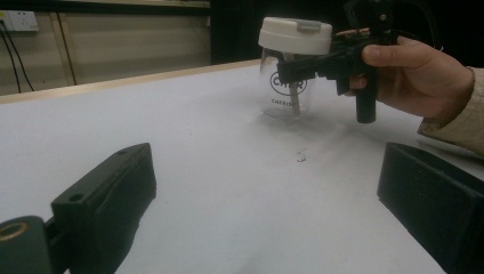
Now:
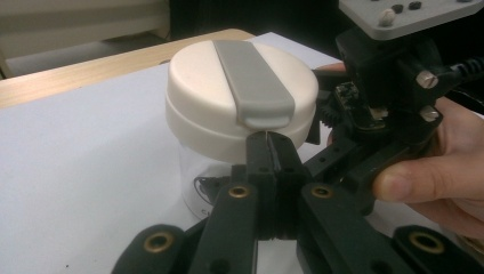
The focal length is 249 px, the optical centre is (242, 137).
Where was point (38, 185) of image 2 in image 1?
[165, 111]
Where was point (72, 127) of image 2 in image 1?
[175, 92]
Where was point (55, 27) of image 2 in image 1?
[122, 71]
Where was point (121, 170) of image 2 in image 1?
[207, 109]
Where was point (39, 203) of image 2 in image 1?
[168, 116]
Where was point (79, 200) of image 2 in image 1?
[188, 117]
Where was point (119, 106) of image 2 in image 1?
[199, 86]
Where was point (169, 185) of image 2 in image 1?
[236, 116]
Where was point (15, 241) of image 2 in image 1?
[162, 126]
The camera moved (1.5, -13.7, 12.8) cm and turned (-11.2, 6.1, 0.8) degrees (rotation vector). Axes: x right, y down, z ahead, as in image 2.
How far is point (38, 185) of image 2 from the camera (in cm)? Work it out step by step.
In image 1: (165, 111)
Lens distortion: small
With the camera's turn undone = (165, 111) rotated by (11.2, -6.1, -0.8) degrees = (130, 59)
Disparity in y = 59 − 185 = -126 px
Pixels from centre = 59 − 137 = -78 px
Depth = (focal length × move down − pixels from centre × move ahead) ÷ disparity = (249 × (-13.7) − (-78) × 12.8) ÷ (-126) = (-3411.3 − (-998.4)) ÷ (-126) = -2412.9 ÷ (-126) = 19.2 cm
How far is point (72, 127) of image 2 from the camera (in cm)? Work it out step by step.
In image 1: (175, 92)
Lens distortion: small
With the camera's turn undone = (175, 92) rotated by (11.2, -6.1, -0.8) degrees = (140, 38)
Disparity in y = 38 − 127 = -89 px
Pixels from centre = 38 − 137 = -99 px
Depth = (focal length × move down − pixels from centre × move ahead) ÷ disparity = (249 × (-13.7) − (-99) × 12.8) ÷ (-89) = (-3411.3 − (-1267.2)) ÷ (-89) = -2144.1 ÷ (-89) = 24.1 cm
